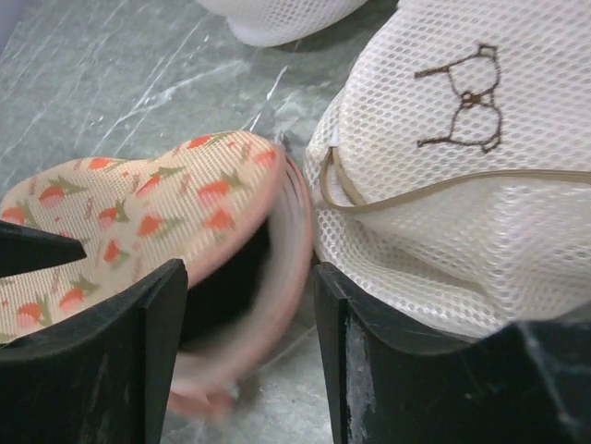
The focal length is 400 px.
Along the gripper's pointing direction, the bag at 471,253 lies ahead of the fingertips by 1.9 cm.
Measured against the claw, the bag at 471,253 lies right.
